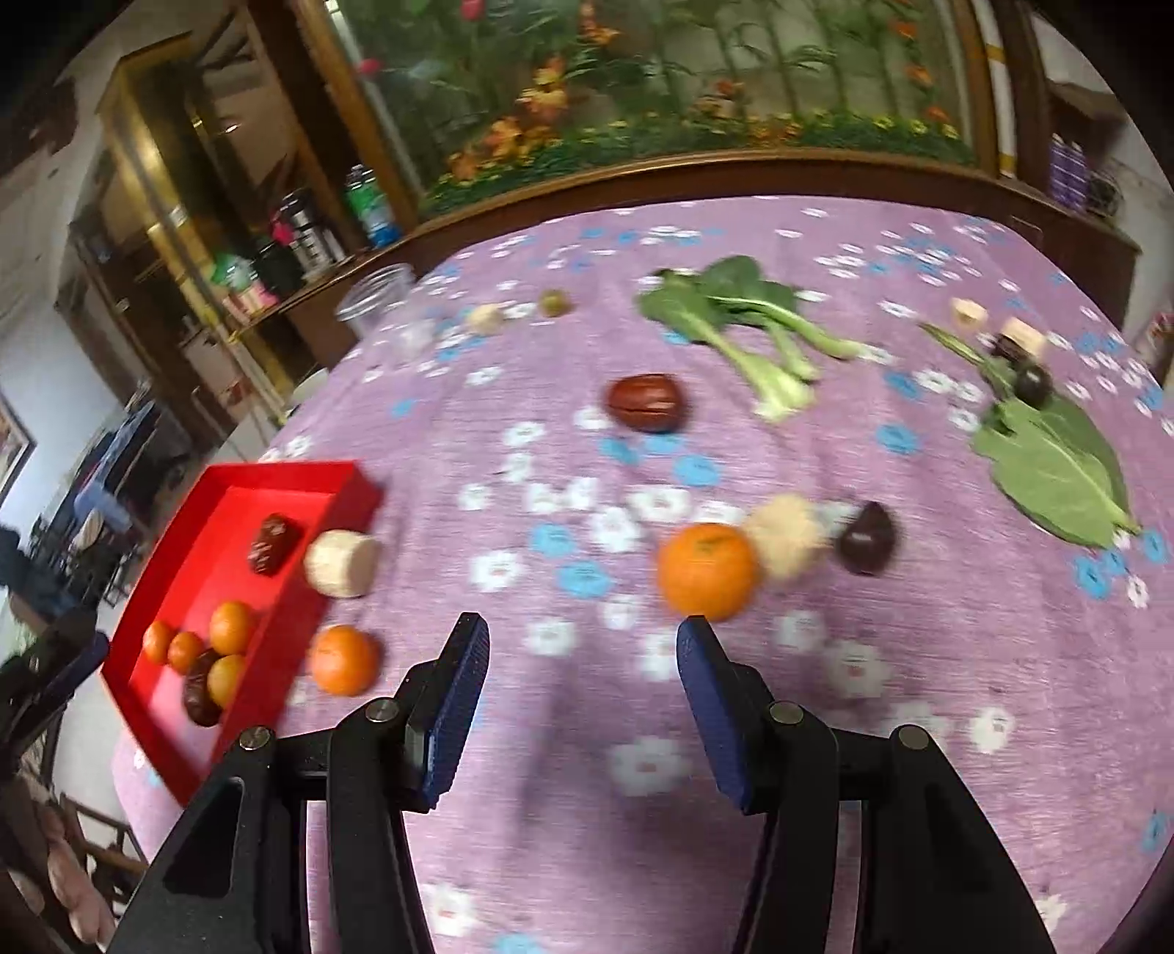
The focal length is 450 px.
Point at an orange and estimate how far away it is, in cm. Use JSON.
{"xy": [706, 569], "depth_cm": 14.8}
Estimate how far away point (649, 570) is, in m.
0.184
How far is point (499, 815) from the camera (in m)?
0.133
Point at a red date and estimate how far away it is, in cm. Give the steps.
Position in the image: (646, 402)
Opposite edges: (646, 373), (646, 433)
Apparent size = 433 − 373 = 60 px
Physical size ≈ 3.1 cm
Depth = focal length × physical size ÷ apparent size = 450 × 3.1 ÷ 60 = 23.2 cm
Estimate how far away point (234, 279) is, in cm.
128.4
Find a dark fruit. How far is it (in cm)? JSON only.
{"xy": [866, 537], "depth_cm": 14.4}
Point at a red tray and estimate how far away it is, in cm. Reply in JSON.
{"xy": [219, 483], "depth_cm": 33.3}
